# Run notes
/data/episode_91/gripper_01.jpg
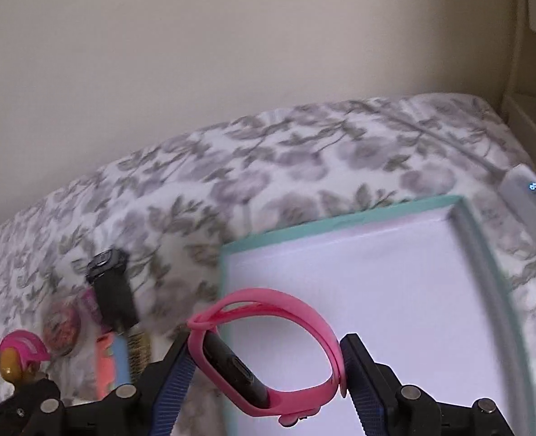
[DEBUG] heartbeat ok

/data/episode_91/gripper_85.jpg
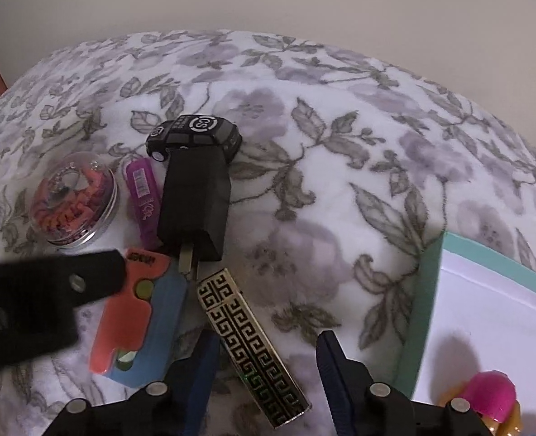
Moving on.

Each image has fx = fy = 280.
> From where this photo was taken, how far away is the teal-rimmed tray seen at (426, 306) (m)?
0.114 metres
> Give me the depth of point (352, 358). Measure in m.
0.124 metres
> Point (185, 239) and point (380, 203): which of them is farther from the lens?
point (380, 203)
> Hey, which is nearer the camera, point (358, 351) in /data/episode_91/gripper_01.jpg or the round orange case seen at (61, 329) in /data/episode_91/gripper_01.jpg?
point (358, 351) in /data/episode_91/gripper_01.jpg
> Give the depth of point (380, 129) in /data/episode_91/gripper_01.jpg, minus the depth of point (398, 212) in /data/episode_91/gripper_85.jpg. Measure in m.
0.163 metres
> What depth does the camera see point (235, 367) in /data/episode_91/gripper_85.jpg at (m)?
0.123 metres
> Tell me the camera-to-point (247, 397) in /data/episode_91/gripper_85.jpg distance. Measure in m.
0.115 metres
